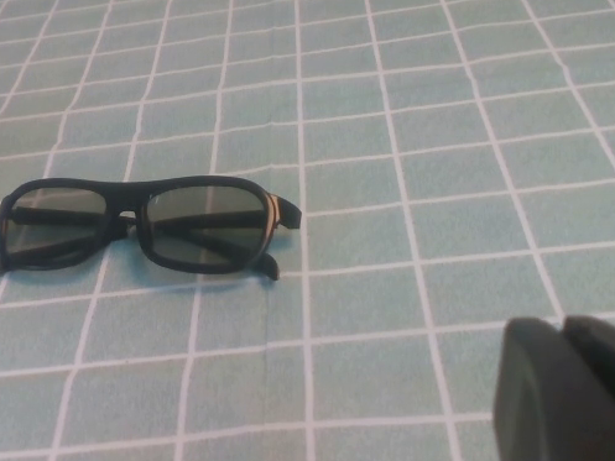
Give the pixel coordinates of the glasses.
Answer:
[146, 225]

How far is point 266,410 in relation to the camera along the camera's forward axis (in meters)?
0.283

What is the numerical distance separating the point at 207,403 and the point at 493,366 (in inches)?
4.33

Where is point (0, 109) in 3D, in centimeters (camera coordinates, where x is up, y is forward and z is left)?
(8.1, 49.5, 20.4)

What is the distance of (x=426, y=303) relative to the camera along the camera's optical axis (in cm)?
31.6

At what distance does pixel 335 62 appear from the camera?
18.92 inches

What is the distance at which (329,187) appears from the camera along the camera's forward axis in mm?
384

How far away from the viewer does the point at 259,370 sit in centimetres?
29.8

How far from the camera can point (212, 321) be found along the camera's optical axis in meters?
0.321

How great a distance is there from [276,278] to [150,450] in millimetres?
96

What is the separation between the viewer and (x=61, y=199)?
0.393 m

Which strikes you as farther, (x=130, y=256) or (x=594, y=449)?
(x=130, y=256)

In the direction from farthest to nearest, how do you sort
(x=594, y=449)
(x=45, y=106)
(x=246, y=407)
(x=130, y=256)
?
(x=45, y=106), (x=130, y=256), (x=246, y=407), (x=594, y=449)

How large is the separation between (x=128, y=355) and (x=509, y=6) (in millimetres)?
346

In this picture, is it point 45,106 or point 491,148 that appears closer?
point 491,148

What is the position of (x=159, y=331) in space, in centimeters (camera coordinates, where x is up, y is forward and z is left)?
(-4.4, 32.1, 6.4)

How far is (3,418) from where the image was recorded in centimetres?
29.6

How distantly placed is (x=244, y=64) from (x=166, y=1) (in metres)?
0.139
